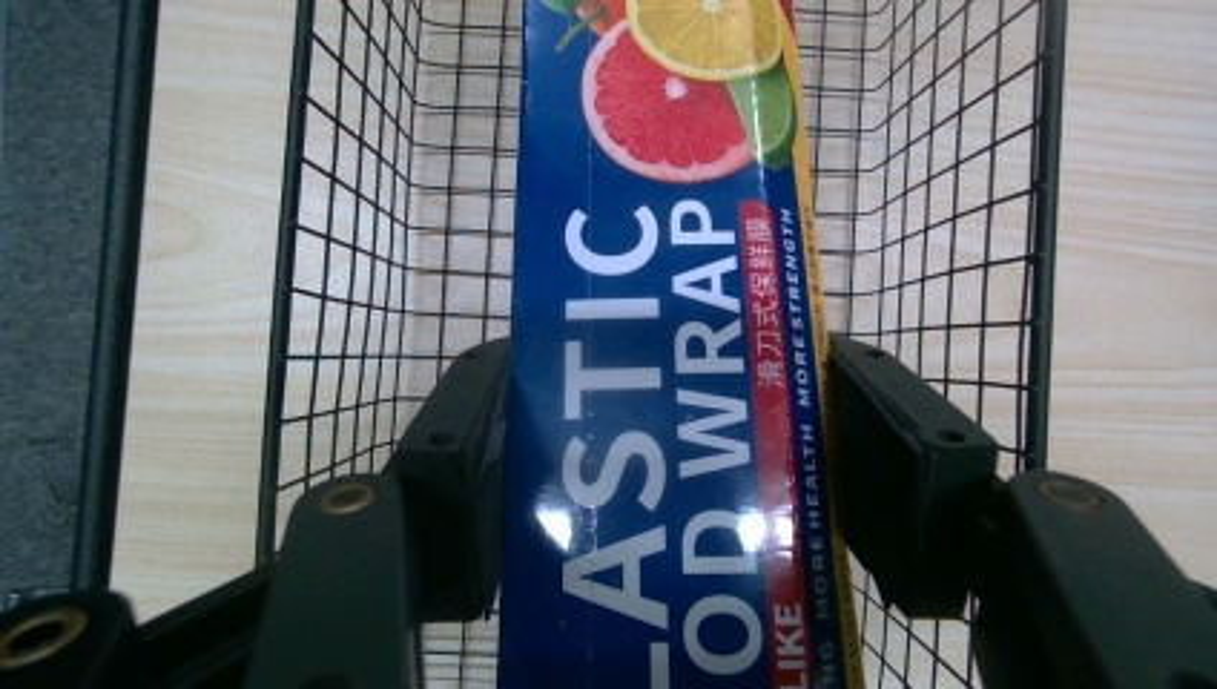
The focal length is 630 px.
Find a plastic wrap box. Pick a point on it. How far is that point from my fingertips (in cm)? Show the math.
Where the fingertips would meet: pixel (661, 386), depth ≈ 11.4 cm
Plastic wrap box: pixel (667, 377), depth ≈ 8.7 cm
Ahead = object depth - fingertip depth = 8.7 - 11.4 = -2.7 cm
Right of the fingertips ≈ -0.1 cm
Down from the fingertips ≈ -0.3 cm
Distance = √(ahead² + right² + down²) = √((-2.7)² + (-0.1)² + (-0.3)²) = 2.7 cm
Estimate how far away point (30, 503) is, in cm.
86.3
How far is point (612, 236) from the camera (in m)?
0.091
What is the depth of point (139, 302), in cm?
19.6
